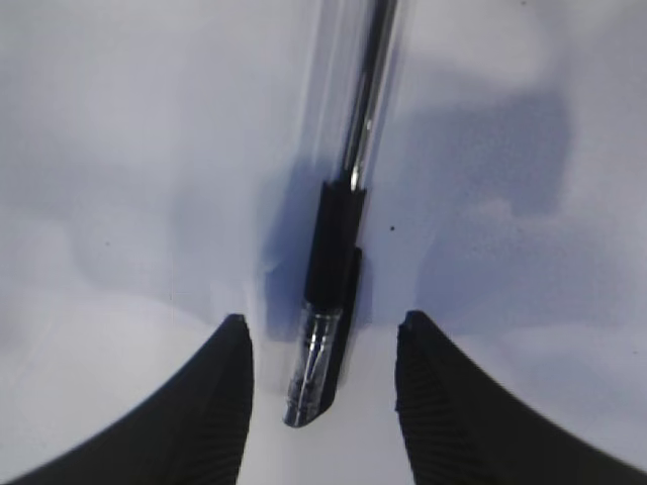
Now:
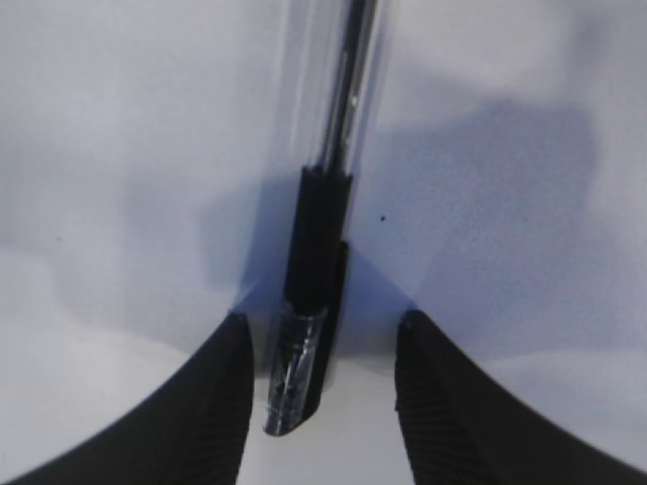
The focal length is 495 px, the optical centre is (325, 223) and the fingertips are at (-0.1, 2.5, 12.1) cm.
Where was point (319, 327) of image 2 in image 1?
[335, 326]
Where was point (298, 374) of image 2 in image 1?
[316, 369]
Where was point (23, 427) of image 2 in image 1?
[62, 409]
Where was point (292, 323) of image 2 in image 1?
[311, 321]
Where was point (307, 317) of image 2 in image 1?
[325, 316]
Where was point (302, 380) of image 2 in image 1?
[319, 375]
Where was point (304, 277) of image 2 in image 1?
[323, 278]
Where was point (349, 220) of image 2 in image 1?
[363, 229]
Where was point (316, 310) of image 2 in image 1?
[333, 310]
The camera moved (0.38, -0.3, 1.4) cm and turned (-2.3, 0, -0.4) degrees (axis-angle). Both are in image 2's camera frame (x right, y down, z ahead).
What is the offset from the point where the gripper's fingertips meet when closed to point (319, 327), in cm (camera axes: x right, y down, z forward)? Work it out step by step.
In image 1: (335, 326)
Lens distortion: small
Corrected for the turn = (335, 326) rotated by (2.3, 0, 0.4) degrees = (334, 305)
Parallax in y = 305 - 327 = -22 px
Pixels from centre = 305 - 223 = 82 px
Depth = (focal length × move down - pixels from centre × move ahead) / parallax = (495 × (-0.3) - 82 × 1.4) / (-22) = (-148.5 - 114.8) / (-22) = -263.3 / (-22) = 12.0 cm
Right of the camera = (x - centre x) × depth / focal length = (319 - 325) × 12.0 / 495 = -0.1 cm
Down from the camera = (y - centre y) × depth / focal length = (327 - 223) × 12.0 / 495 = 2.5 cm
From the fingertips = (right, down, depth) - fingertips = (-0.1, 2.5, 12.0) - (-0.1, 2.5, 12.1) = (0.0, 0.0, -0.1) cm
Between the fingers? yes
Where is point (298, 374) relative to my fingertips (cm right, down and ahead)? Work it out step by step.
In image 1: (316, 369)
Lens distortion: small
Corrected for the turn = (316, 369) rotated by (2.3, 0, 0.4) degrees = (315, 348)
Parallax in y = 348 - 374 = -26 px
Pixels from centre = 348 - 223 = 125 px
Depth = (focal length × move down - pixels from centre × move ahead) / parallax = (495 × (-0.3) - 125 × 1.4) / (-26) = (-148.5 - 175) / (-26) = -323.5 / (-26) = 12.4 cm
Right of the camera = (x - centre x) × depth / focal length = (298 - 325) × 12.4 / 495 = -0.7 cm
Down from the camera = (y - centre y) × depth / focal length = (374 - 223) × 12.4 / 495 = 3.8 cm
From the fingertips = (right, down, depth) - fingertips = (-0.7, 3.8, 12.4) - (-0.1, 2.5, 12.1) = (-0.6, 1.3, 0.3) cm
Between the fingers? maybe
